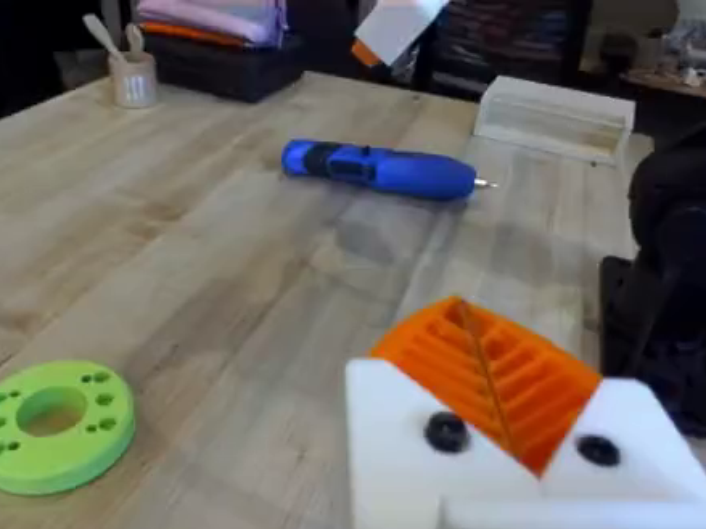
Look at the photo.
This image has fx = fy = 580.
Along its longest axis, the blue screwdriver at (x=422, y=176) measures 23.2 cm.
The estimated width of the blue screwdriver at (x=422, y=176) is 4.3 cm.
